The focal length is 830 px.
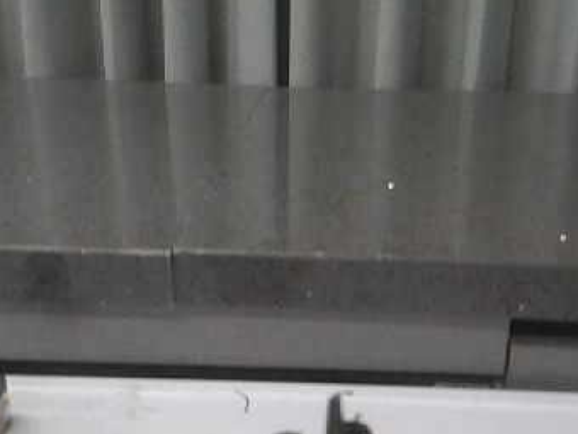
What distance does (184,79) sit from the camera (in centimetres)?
113.7

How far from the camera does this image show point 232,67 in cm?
114.2

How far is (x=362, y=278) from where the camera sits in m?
0.531

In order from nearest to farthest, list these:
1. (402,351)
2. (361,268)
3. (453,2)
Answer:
(361,268) → (402,351) → (453,2)

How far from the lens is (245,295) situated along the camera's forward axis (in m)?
0.540

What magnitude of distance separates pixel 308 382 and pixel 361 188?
17.6 cm

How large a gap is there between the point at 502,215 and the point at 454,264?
0.108m

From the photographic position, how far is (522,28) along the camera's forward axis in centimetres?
111.9

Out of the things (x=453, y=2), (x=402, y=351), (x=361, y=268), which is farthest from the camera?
(x=453, y=2)

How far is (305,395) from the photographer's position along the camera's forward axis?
1.804ft

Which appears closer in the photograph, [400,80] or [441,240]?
[441,240]

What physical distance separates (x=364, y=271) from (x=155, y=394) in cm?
16.1

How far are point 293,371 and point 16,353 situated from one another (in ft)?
0.629

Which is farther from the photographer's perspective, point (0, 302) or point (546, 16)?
point (546, 16)

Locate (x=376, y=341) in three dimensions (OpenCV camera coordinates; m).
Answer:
(0.059, 0.084, 0.561)

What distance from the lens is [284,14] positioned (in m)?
1.112

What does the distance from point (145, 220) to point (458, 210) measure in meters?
0.228

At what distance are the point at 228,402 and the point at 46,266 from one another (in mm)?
146

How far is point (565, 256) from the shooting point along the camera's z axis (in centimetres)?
53.3

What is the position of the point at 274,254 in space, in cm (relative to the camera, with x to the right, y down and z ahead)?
(-0.9, 2.4, 53.2)

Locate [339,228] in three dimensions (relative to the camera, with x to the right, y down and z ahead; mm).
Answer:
(35, 8, 580)

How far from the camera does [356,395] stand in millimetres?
549

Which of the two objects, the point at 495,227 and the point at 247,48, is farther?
the point at 247,48
